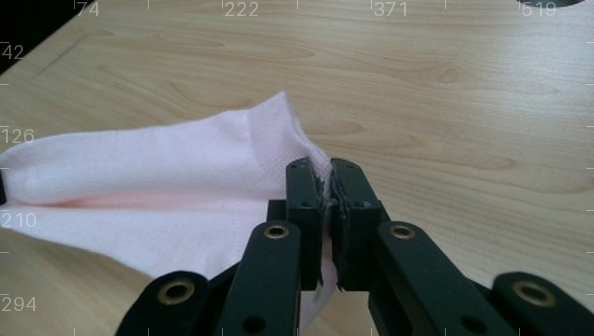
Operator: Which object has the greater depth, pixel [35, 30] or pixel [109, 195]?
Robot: Pixel [35, 30]
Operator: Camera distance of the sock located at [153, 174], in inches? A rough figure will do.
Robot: 5 inches
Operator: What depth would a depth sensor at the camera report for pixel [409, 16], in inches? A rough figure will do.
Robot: 10 inches
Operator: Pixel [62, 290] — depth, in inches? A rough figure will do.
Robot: 7 inches
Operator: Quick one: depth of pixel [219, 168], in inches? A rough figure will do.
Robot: 4 inches
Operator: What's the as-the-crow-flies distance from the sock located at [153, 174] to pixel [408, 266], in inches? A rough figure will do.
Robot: 4 inches
